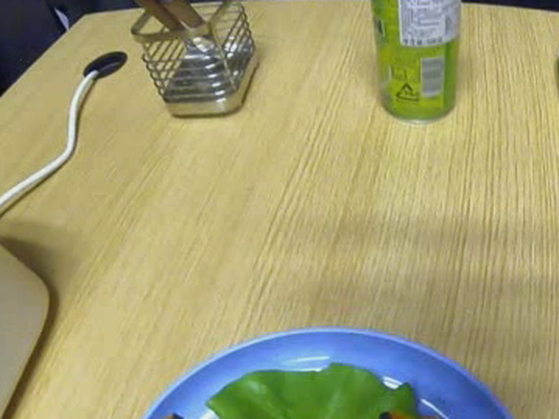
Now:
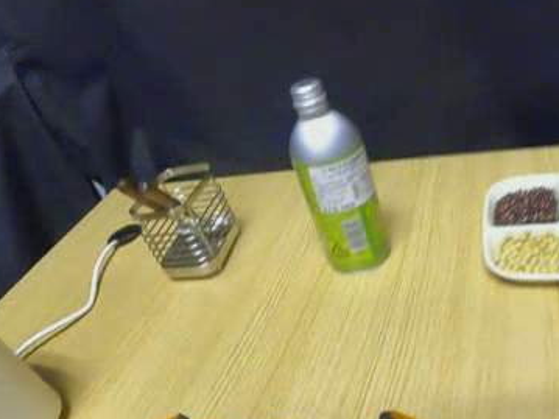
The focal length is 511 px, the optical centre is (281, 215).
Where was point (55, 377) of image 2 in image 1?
[34, 255]
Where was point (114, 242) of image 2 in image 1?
[92, 73]
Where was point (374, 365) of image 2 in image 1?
[461, 239]
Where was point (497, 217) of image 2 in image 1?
out of view
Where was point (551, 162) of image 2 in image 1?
out of view
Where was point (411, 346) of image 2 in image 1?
[501, 220]
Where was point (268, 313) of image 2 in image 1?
[312, 168]
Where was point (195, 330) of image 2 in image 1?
[216, 187]
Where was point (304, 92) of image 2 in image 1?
out of view
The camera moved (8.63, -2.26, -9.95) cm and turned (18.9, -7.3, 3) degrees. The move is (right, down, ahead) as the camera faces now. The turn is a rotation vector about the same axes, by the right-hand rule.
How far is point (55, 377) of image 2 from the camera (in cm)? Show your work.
Match in image 1: (34, 255)
Lens distortion: too large to triangulate
Depth ≈ 47.4 cm
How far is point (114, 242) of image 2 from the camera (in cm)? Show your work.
Match in image 1: (92, 73)
Lens distortion: too large to triangulate
Depth ≈ 68.5 cm
